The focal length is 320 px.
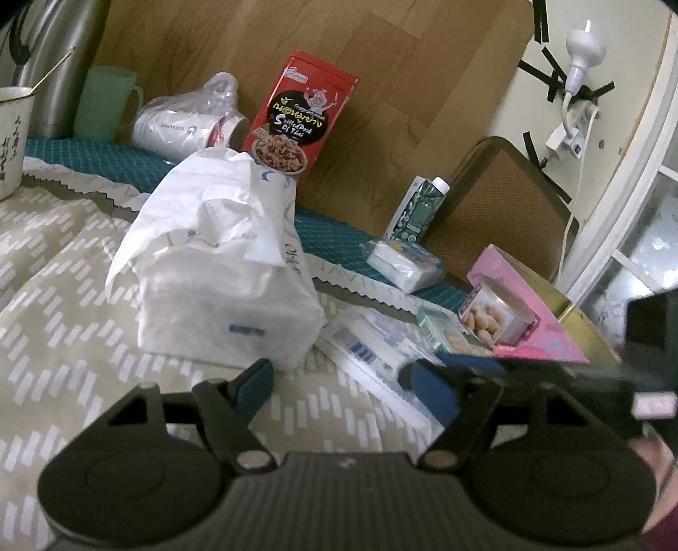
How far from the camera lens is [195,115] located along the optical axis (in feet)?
1.002

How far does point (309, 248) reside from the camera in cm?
30.5

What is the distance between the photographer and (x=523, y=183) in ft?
1.578

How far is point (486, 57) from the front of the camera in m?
0.359

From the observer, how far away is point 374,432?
0.155 metres

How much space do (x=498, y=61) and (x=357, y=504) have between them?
572 mm

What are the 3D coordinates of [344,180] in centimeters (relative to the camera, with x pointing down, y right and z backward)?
(-17.0, -0.6, -45.6)

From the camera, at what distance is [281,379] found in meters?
0.157

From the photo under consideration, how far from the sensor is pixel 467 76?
377 millimetres

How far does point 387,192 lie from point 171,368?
16.73 inches

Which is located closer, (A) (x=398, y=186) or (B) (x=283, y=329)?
(B) (x=283, y=329)

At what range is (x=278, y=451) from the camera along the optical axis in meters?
0.122

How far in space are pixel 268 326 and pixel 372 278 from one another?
0.631ft

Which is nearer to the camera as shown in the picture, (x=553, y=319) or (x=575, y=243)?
(x=553, y=319)

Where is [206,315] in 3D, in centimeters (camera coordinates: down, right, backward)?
(0.9, -5.9, -12.3)

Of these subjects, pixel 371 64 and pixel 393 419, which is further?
pixel 371 64

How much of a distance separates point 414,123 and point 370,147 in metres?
0.078
